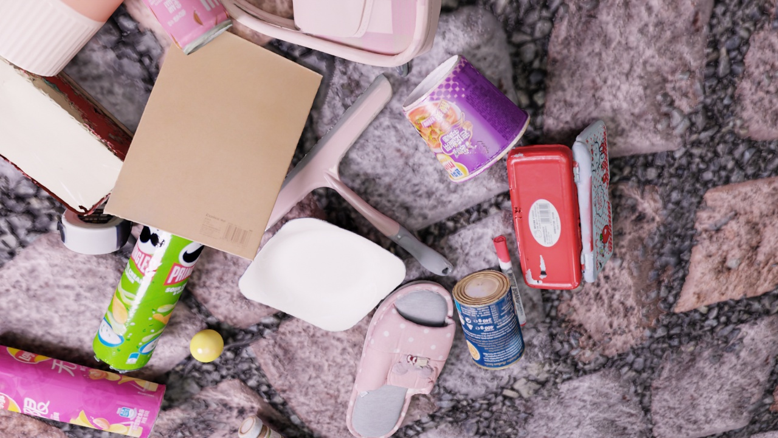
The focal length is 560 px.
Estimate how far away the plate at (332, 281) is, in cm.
66.6
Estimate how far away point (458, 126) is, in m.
0.54
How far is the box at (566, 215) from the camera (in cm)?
69.8
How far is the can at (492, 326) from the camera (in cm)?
73.2
